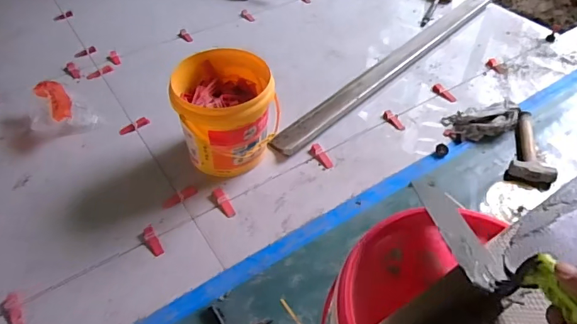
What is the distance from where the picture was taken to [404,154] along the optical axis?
121.4 centimetres

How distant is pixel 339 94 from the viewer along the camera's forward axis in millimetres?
1372

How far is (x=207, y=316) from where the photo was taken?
0.883 m

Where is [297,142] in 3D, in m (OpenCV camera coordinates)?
(0.024, -0.057, 1.229)

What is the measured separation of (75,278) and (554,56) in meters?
1.612

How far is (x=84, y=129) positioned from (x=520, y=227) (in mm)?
1099

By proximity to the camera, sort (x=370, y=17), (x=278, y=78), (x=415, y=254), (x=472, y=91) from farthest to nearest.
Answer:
1. (x=370, y=17)
2. (x=278, y=78)
3. (x=472, y=91)
4. (x=415, y=254)

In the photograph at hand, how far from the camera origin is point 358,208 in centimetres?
109.1

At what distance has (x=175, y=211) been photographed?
1062 mm

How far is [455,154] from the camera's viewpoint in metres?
1.219

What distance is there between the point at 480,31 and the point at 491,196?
777 mm

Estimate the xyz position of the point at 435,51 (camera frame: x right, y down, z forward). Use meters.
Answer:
(0.507, -0.390, 1.553)

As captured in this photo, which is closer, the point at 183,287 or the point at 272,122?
the point at 183,287

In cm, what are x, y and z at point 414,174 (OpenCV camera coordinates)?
(32.0, 2.8, 116.6)

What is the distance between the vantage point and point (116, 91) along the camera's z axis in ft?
4.535

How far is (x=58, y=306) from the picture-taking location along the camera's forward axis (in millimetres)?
866

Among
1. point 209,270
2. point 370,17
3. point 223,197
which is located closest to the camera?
point 209,270

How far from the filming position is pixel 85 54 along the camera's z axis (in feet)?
4.943

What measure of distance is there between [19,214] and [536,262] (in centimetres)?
108.8

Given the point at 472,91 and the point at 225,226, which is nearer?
the point at 225,226

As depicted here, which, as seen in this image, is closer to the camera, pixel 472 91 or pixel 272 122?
pixel 272 122

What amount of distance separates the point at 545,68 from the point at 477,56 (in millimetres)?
213

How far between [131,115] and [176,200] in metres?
0.379
